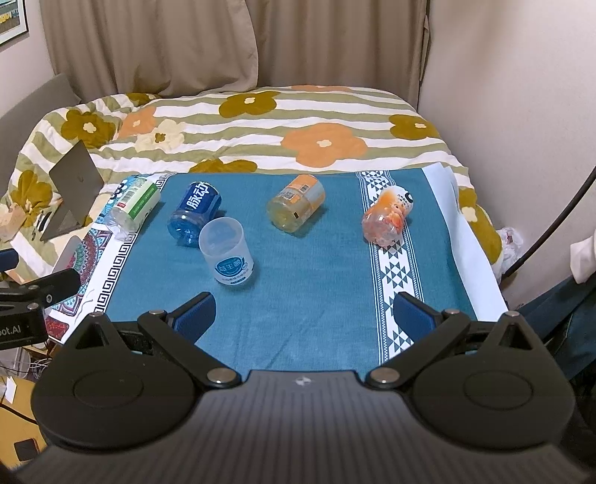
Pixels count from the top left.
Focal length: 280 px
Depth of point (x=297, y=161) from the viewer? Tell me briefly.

Close to 86.4 cm.

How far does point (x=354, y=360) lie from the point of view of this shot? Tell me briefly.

Depth: 29.8 cm.

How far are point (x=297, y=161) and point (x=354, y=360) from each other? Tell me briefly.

About 68.2 cm.

